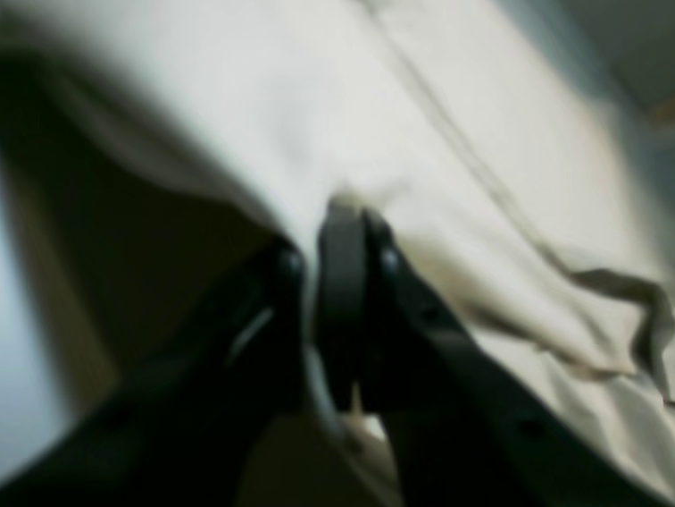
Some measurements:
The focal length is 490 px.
Which one is less deep in the scene, the point at (595, 489) or the point at (16, 400)?
The point at (595, 489)
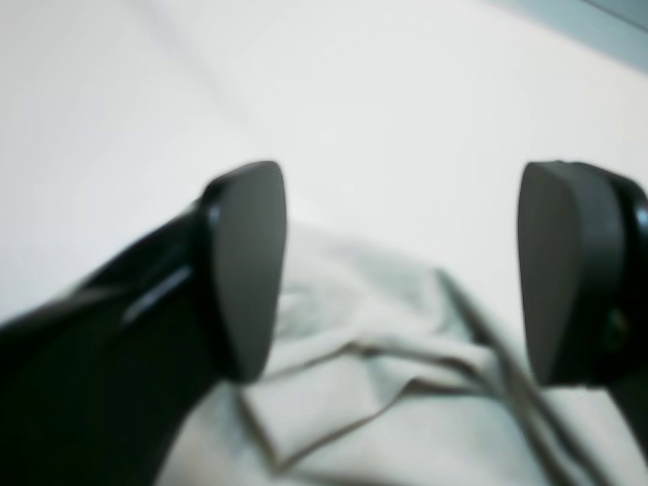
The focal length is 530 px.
Which one is less deep in the scene, the point at (601, 454) or the point at (487, 217)?
The point at (601, 454)
